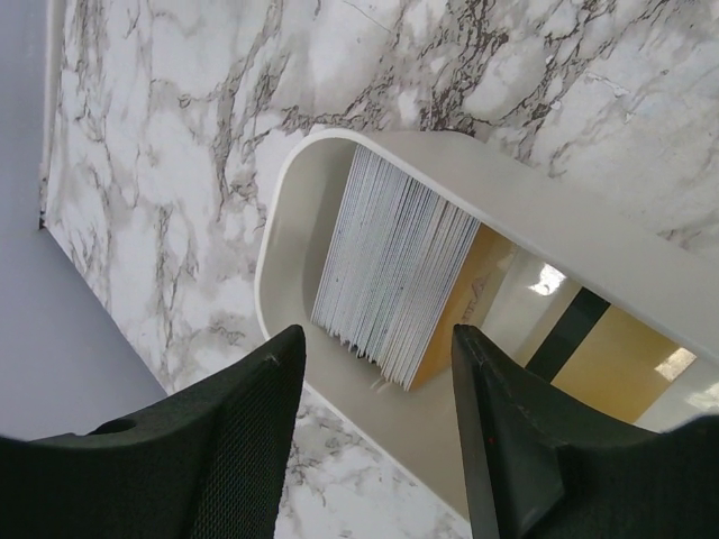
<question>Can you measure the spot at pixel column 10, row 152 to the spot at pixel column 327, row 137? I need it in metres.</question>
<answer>0.467</answer>
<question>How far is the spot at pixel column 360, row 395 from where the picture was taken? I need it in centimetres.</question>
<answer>19.2</answer>
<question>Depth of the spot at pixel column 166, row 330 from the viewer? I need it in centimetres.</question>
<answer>42.4</answer>
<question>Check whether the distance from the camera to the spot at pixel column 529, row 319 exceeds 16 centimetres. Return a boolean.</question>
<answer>true</answer>
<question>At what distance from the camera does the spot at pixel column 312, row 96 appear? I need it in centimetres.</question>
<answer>26.1</answer>
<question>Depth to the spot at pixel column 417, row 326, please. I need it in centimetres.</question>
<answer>18.1</answer>
